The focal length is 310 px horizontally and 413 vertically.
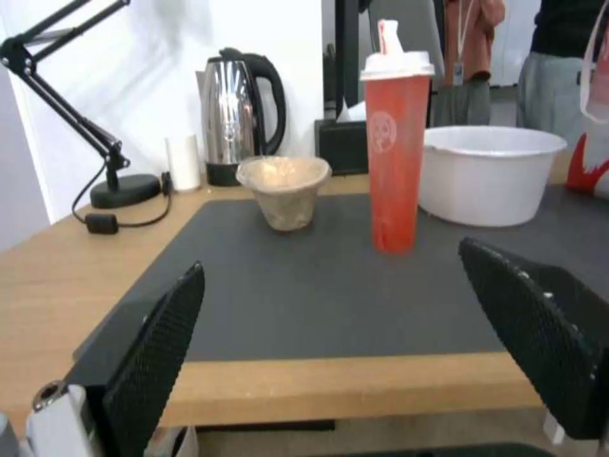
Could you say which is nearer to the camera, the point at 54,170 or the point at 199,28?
the point at 199,28

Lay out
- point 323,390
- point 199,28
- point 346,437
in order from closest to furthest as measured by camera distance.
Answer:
point 323,390, point 199,28, point 346,437

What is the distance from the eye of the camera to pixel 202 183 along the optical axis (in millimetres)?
792

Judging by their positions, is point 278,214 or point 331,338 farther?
point 278,214

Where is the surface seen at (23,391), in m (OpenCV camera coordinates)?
(-0.233, 0.099, 0.256)

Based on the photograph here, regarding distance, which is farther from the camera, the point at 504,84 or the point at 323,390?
the point at 504,84

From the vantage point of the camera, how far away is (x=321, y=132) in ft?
2.434

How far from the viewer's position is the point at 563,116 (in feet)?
3.439

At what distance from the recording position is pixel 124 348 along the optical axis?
74mm

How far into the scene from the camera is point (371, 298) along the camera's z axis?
1.097ft

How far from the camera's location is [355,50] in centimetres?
92.7

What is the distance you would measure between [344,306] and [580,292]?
0.249 meters

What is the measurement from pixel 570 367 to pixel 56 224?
0.767m

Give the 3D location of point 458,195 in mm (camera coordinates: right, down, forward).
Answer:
(232, -41, 464)

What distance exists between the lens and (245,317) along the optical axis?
0.319 m

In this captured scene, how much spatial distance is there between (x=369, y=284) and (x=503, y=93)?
9.996ft

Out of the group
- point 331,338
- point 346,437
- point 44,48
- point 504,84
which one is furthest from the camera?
point 504,84

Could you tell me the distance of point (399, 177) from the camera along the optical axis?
1.253 ft

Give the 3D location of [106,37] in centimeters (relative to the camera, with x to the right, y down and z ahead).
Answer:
(-52.2, -38.7, 81.4)

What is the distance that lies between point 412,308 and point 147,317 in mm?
280

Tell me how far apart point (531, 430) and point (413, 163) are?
1268 mm

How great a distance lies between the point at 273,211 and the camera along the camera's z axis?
0.464 meters

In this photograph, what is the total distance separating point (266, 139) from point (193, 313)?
79.9 centimetres
